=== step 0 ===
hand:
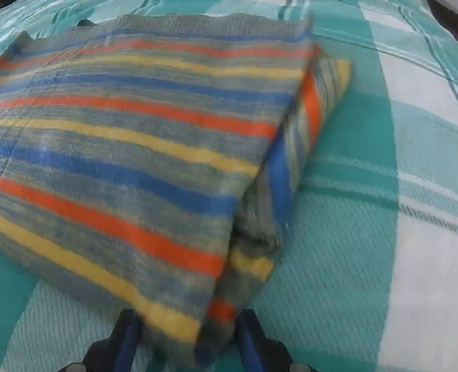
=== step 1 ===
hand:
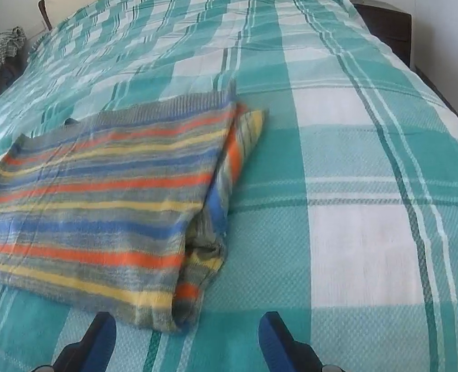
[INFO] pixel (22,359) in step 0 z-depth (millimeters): 83
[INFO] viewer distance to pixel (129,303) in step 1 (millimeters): 160
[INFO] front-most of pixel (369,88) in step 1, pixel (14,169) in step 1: pixel (369,88) in step 1
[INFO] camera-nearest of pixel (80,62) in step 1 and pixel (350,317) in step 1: pixel (350,317) in step 1
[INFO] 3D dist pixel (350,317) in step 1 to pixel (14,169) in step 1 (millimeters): 472
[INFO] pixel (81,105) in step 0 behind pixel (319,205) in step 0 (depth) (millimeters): 46
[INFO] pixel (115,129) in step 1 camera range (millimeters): 319
